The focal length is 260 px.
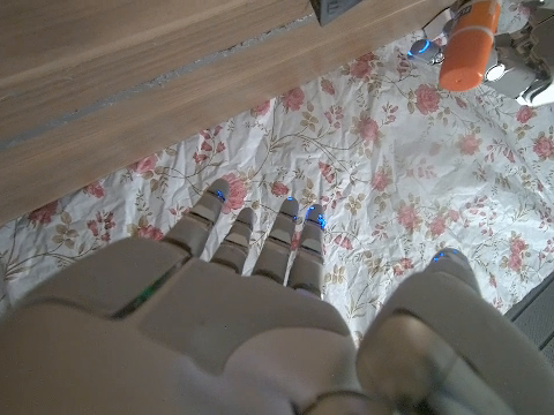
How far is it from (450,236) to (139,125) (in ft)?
2.583

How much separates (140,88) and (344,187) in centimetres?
47.6

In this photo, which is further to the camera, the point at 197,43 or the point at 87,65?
the point at 197,43

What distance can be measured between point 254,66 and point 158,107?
161 mm

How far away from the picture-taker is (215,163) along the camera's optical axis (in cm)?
59.6

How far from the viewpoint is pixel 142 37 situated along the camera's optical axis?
25.4cm

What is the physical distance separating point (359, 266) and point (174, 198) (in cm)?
47.6

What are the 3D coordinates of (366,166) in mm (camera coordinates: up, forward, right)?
(97, 662, 233)

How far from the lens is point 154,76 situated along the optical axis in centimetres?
31.8

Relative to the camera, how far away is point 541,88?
0.209 meters

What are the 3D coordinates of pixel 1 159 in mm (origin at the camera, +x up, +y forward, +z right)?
(51, 316, -318)

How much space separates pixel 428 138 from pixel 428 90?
12.2 centimetres

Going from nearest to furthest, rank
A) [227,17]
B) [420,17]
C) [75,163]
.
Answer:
[227,17] → [75,163] → [420,17]

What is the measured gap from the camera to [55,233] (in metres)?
0.530

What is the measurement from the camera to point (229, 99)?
1.642 feet

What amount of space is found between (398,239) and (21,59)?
716 millimetres

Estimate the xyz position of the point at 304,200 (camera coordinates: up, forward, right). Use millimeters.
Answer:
(16, 632, 68)

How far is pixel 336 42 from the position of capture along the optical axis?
51.2 centimetres

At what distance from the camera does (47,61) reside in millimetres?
226

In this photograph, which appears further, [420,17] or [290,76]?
[420,17]

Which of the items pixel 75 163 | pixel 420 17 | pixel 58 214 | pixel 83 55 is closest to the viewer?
pixel 83 55

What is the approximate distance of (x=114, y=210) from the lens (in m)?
0.550
